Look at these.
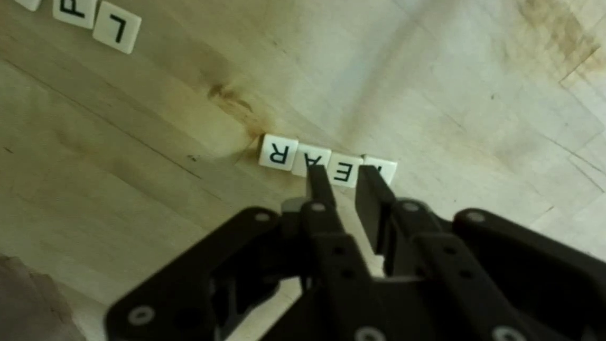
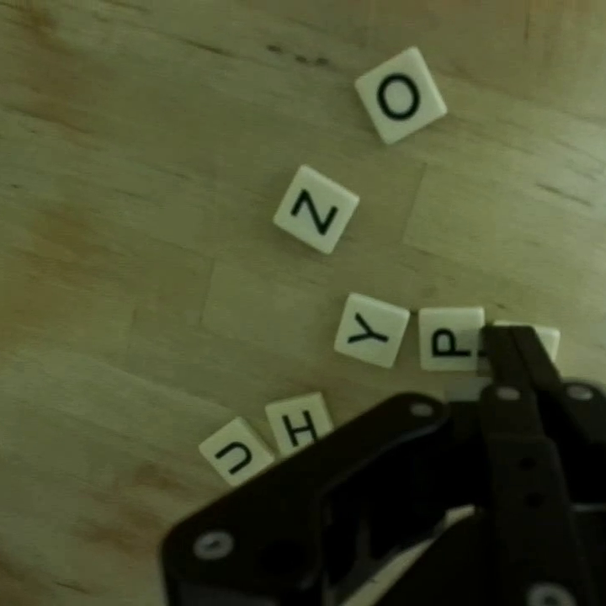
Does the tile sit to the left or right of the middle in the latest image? Right.
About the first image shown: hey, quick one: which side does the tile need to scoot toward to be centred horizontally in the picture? Right.
